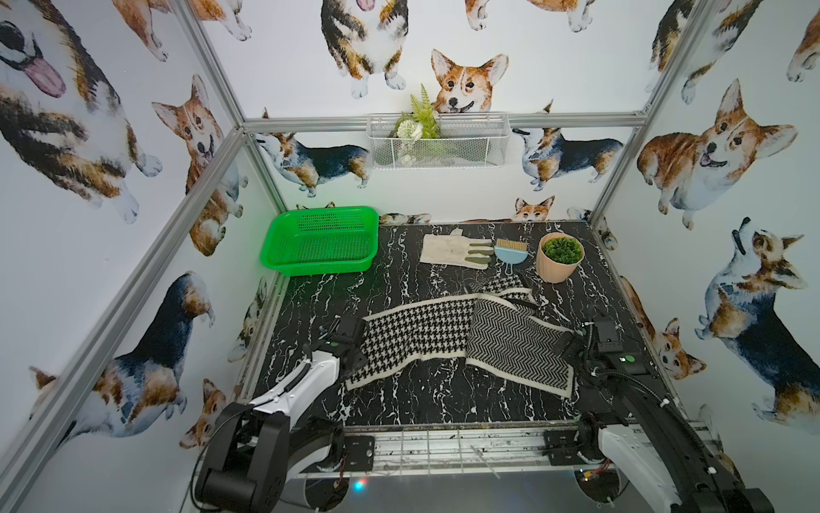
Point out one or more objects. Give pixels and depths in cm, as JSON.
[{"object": "green plastic basket", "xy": [296, 241], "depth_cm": 118.5}, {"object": "artificial fern and white flowers", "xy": [420, 125], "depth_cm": 83.2}]
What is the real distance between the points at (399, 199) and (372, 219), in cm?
14.0
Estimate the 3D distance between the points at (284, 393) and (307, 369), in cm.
6.7
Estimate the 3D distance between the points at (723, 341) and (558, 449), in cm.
45.9
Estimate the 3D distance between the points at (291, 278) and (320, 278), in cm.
9.9
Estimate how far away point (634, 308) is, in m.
1.06
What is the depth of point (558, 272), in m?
1.02
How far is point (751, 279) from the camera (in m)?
0.68
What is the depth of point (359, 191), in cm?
115.1
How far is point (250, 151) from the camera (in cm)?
98.2
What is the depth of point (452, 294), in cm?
104.3
